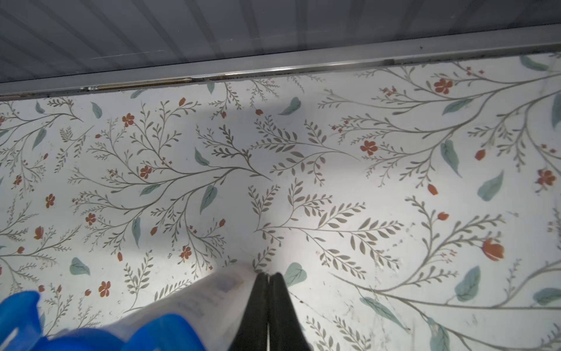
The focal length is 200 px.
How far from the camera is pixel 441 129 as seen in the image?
0.195m

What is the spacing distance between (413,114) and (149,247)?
32.1cm

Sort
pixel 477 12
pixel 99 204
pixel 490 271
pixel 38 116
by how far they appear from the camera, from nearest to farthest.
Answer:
pixel 490 271 < pixel 477 12 < pixel 99 204 < pixel 38 116

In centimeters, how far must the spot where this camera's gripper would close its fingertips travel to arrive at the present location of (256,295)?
1.9

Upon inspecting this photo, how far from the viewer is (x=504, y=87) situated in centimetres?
19.1

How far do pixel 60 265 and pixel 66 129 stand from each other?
0.566 feet

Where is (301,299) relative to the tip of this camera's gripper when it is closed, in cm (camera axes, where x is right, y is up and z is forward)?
(2.8, -6.5, 9.6)

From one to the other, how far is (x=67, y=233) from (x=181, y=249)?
16.3cm

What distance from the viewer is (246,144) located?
0.229 meters

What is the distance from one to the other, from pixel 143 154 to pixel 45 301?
0.205 metres

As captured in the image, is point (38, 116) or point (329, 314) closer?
point (329, 314)

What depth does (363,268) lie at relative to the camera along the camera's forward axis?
0.187 metres

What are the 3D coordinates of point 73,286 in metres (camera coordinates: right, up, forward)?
(-0.240, -0.130, 0.238)

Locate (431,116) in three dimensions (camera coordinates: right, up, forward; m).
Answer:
(0.162, 0.053, 0.198)

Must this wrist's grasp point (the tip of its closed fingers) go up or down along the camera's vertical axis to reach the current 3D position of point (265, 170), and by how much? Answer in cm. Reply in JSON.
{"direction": "up", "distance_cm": 5.2}

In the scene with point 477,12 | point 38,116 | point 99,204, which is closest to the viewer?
point 477,12

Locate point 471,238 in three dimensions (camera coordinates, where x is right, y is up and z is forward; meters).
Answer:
(0.179, -0.055, 0.175)

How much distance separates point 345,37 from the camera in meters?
0.228

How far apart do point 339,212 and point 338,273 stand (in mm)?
54

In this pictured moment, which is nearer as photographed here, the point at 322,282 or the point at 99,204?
the point at 322,282

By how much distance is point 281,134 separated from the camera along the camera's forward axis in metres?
0.224

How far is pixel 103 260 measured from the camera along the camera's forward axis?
9.32 inches

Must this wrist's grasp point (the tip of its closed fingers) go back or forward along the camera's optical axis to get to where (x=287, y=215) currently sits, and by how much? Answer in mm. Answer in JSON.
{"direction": "forward", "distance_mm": 112}

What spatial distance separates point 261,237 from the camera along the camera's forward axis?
208mm

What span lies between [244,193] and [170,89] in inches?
6.53

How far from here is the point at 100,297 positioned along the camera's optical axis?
230mm
